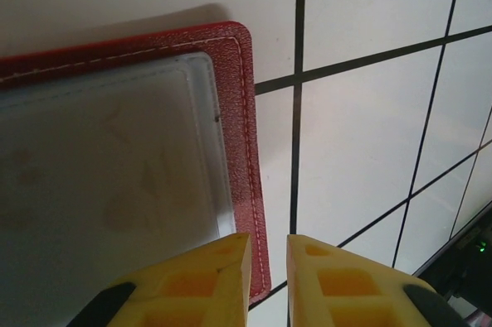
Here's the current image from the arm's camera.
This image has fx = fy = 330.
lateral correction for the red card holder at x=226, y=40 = Left
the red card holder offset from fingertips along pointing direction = 18 mm
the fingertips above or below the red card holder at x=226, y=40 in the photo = Below
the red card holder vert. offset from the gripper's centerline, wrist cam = Up 55 mm
